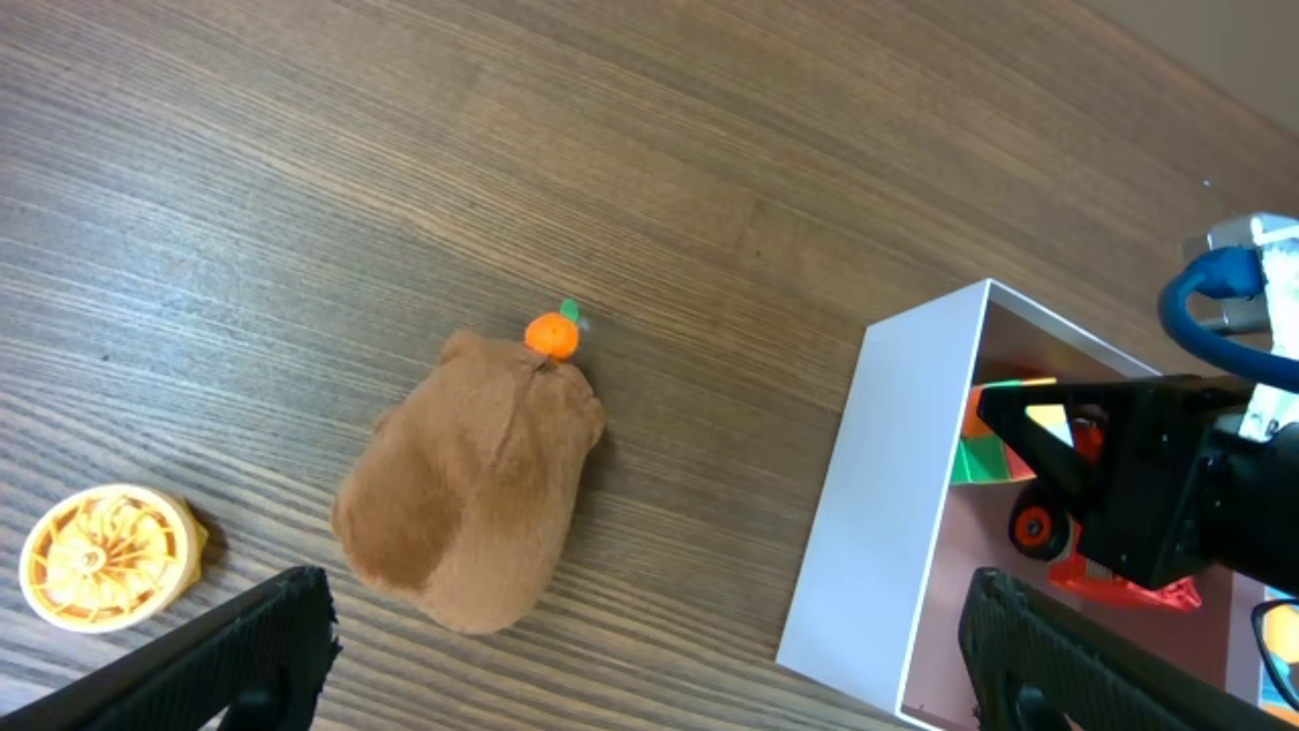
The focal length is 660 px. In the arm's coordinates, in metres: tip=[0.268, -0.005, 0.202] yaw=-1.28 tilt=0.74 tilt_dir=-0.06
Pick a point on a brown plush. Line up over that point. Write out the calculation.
Brown plush: pixel (453, 506)
Where the gripper would land: (524, 550)
Gap right in the image ~ -0.025 m
Gap up in the image ~ 0.015 m
Image right, in the arm's axes = (cos(yaw), sin(yaw)) = (cos(-1.28), sin(-1.28)) = (0.287, -0.958)
Image up, in the arm's axes = (-sin(yaw), cos(yaw)) = (0.958, 0.287)
Move = gap right * image right + gap up * image up = -0.025 * (0.287, -0.958) + 0.015 * (0.958, 0.287) = (0.007, 0.028) m
New position = tip + move = (0.268, -0.005) + (0.007, 0.028) = (0.275, 0.023) m
Length of the move = sqrt(0.007**2 + 0.028**2) = 0.029 m
Lined up to begin with (within 0.02 m)? 0.029 >= 0.02, so no
